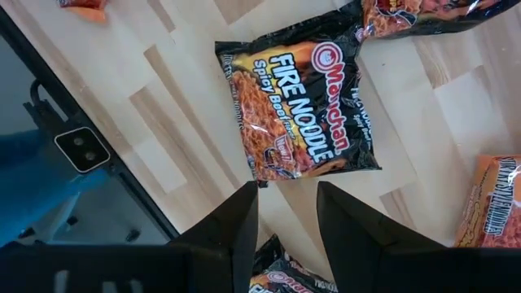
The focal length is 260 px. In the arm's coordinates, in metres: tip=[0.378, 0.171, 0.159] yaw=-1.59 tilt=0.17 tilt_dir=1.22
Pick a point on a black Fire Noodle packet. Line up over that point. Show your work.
Black Fire Noodle packet: pixel (301, 110)
Where the gripper would land: (299, 127)
Gap right in the image ≈ 0.001 m
Gap up in the image ≈ 0.015 m
Image right, in the arm's axes = (cos(yaw), sin(yaw)) = (cos(-1.59), sin(-1.59)) = (-0.019, -1.000)
Image up, in the arm's axes = (-sin(yaw), cos(yaw)) = (1.000, -0.019)
Move = gap right * image right + gap up * image up = 0.001 * (-0.019, -1.000) + 0.015 * (1.000, -0.019) = (0.015, -0.001) m
New position = tip + move = (0.378, 0.171) + (0.015, -0.001) = (0.393, 0.170) m
Distance to move = sqrt(0.015^2 + (-0.001)^2) = 0.015 m
Lined up already (within 0.02 m)? 0.015 < 0.02, so yes
